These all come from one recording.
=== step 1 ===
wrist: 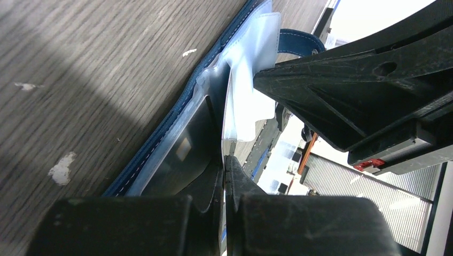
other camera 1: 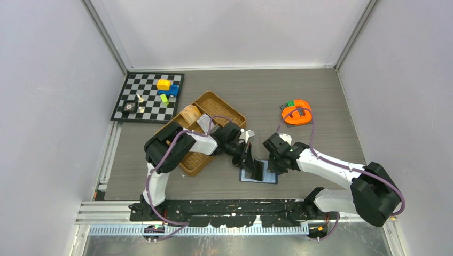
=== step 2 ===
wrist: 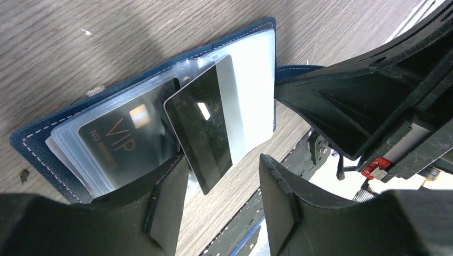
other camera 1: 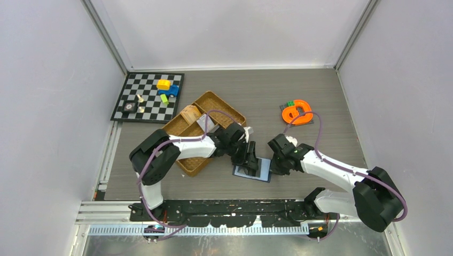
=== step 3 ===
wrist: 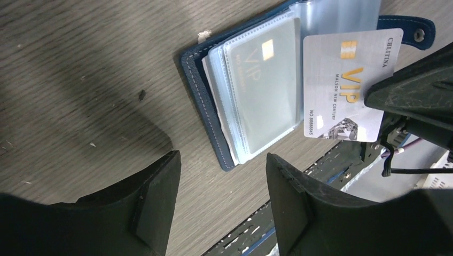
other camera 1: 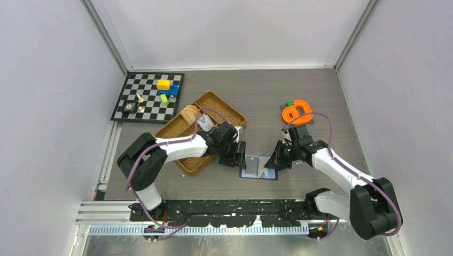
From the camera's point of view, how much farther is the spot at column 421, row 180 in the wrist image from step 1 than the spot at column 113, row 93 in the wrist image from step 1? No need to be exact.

3138 mm

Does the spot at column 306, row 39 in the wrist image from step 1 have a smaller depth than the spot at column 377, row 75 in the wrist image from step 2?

nope

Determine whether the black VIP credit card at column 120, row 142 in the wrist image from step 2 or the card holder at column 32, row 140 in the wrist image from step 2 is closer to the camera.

the card holder

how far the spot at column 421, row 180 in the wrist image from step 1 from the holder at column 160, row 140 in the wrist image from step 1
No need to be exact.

4226 mm

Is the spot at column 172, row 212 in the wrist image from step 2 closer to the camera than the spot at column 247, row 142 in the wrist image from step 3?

yep

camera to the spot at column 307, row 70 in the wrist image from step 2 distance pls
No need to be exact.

188 mm

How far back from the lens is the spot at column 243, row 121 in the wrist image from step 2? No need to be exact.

171 mm

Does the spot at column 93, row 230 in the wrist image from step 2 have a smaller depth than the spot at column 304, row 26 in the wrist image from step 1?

yep

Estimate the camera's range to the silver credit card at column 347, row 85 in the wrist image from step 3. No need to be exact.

157 mm

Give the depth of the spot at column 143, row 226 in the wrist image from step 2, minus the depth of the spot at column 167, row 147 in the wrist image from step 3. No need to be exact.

-79 mm

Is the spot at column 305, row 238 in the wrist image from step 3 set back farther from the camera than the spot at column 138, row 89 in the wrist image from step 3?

nope

